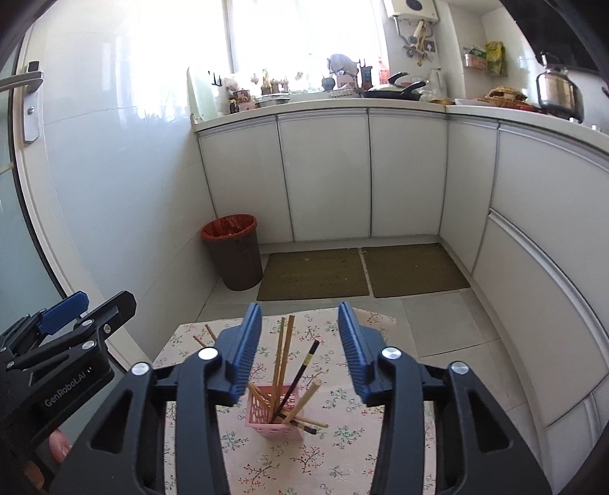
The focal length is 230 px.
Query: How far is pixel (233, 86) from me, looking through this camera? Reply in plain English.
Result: From the lens, pixel (233, 86) is about 124.3cm away.
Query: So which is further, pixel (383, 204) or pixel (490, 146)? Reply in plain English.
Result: In this photo, of pixel (383, 204) and pixel (490, 146), the more distant one is pixel (383, 204).
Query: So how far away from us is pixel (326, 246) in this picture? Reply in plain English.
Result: The distance between the lens and pixel (326, 246) is 127.6cm.
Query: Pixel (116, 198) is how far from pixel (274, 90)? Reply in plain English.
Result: Between pixel (274, 90) and pixel (116, 198), the distance is 127.0cm.
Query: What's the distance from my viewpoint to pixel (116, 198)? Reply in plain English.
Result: From the lens, pixel (116, 198) is about 52.1cm away.
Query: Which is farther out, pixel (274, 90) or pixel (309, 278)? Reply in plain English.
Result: As for pixel (274, 90) and pixel (309, 278), the farther away is pixel (274, 90).
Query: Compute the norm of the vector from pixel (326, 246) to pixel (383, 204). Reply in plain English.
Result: The estimated distance from pixel (383, 204) to pixel (326, 246) is 38.3cm.
